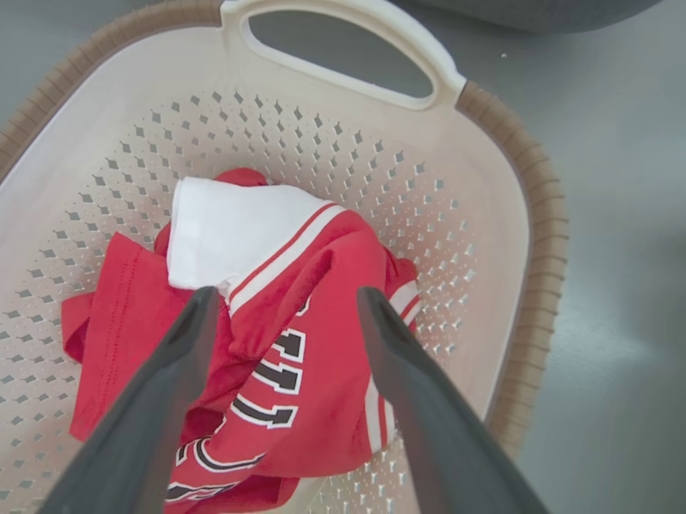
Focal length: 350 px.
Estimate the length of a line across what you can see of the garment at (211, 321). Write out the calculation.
Actual span ≈ 18.5 cm
Edges: (112, 239), (372, 454)
Span in pixels = √((372 - 112)² + (454 - 239)²) = 337 px
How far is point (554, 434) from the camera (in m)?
0.27
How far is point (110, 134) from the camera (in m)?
0.19
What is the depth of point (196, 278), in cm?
19.9
